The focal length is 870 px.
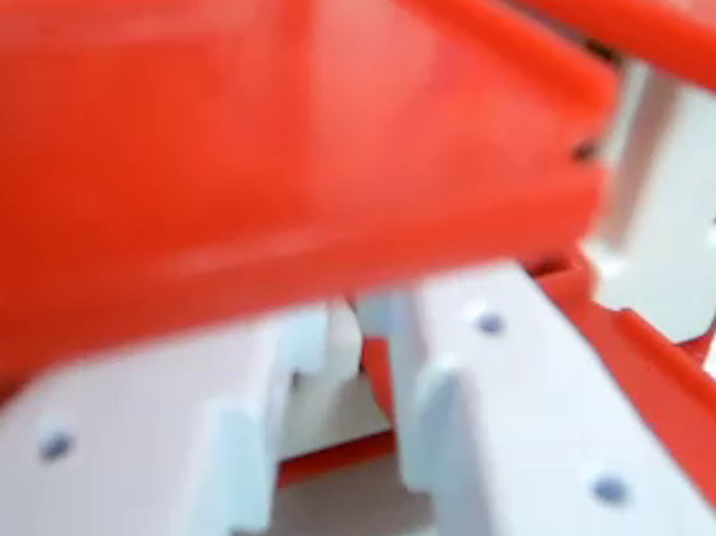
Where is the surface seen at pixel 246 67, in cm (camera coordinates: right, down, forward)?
(-0.5, -0.9, 3.9)

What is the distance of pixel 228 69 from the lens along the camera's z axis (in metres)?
0.039

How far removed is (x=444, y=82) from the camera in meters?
0.039

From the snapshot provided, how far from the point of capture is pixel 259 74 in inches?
1.52

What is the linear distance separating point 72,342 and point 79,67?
0.016 metres

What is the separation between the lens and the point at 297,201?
3.1 centimetres

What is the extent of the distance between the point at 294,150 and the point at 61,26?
1.6 centimetres

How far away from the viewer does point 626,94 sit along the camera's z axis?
8.3 cm

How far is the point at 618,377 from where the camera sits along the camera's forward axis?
0.085 metres

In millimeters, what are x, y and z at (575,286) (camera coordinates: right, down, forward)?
(21, 2, 92)

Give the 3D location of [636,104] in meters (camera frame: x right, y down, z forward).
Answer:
(0.026, -0.015, 0.083)

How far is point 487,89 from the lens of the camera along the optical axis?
0.039 m

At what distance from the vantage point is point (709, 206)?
93 mm

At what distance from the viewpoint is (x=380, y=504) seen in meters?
0.100

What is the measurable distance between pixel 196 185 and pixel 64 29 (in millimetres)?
15

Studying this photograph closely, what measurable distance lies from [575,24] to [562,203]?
21 millimetres
